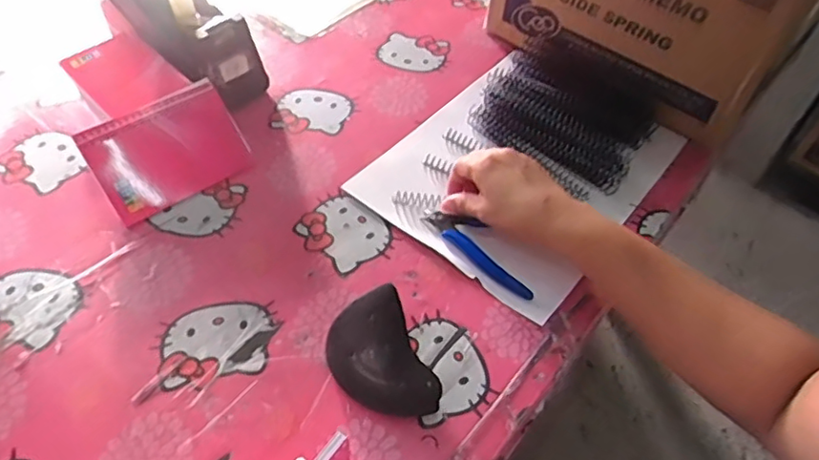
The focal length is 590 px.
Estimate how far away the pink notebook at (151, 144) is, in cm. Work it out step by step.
Opposite edges: (98, 182), (231, 115)
Physical span ≈ 13.7 cm
Span in pixels = √((231 - 98)² + (182 - 115)²) = 149 px
Distance from the camera = focal length · physical span / span in pixels = 590 · 13.7 / 149 = 54.2 cm
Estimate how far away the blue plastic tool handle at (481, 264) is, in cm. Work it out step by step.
Opposite edges: (446, 230), (529, 300)
Physical span ≈ 9.5 cm
Span in pixels = √((529 - 446)² + (300 - 230)²) = 109 px
Distance from the camera = focal length · physical span / span in pixels = 590 · 9.5 / 109 = 51.4 cm
